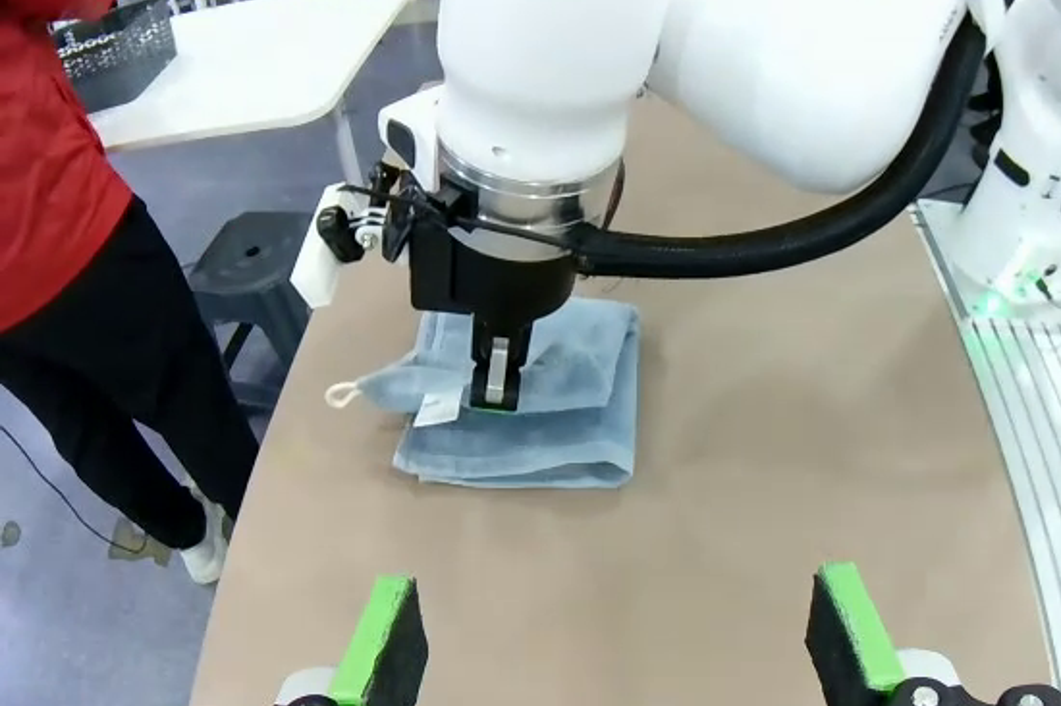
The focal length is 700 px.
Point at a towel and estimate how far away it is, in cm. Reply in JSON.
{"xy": [568, 436], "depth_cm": 51.3}
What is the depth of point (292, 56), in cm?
97.7
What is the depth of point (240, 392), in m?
1.550
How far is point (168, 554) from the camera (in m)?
1.360
